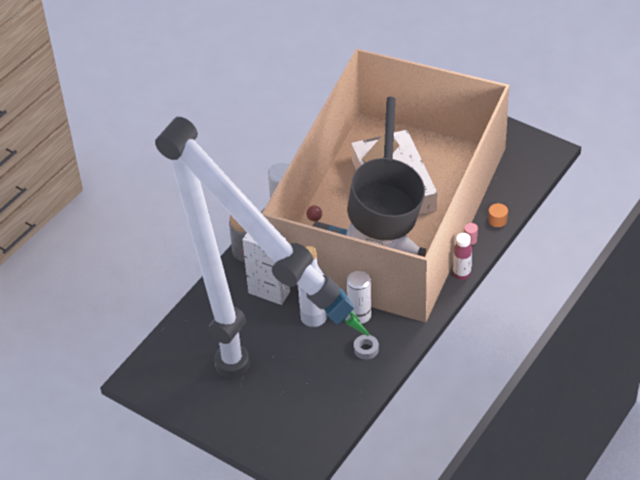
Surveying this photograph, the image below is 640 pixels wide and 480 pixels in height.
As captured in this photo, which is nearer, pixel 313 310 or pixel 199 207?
pixel 199 207

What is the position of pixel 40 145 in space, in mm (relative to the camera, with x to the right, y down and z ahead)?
(-871, -295, 4967)

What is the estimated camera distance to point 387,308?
3.698m

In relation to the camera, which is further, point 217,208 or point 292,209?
point 217,208

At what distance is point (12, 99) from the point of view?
15.591 feet

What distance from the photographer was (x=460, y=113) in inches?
157.64

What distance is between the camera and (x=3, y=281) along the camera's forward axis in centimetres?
503.6

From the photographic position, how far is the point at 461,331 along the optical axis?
483.1 centimetres

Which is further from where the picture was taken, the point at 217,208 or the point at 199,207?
the point at 217,208

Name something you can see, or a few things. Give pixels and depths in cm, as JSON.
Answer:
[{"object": "bottle", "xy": [462, 257], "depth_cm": 370.1}, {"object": "cylinder", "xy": [498, 215], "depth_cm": 384.5}]

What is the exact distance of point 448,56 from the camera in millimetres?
5653

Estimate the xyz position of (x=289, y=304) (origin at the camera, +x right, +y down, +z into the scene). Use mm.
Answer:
(-71, 151, 3732)

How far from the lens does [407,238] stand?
12.063ft

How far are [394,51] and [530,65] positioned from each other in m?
0.484

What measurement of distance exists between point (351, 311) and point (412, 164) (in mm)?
841

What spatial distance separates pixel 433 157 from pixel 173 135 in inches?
43.34

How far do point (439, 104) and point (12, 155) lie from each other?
1470 mm

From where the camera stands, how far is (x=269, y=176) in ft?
12.614
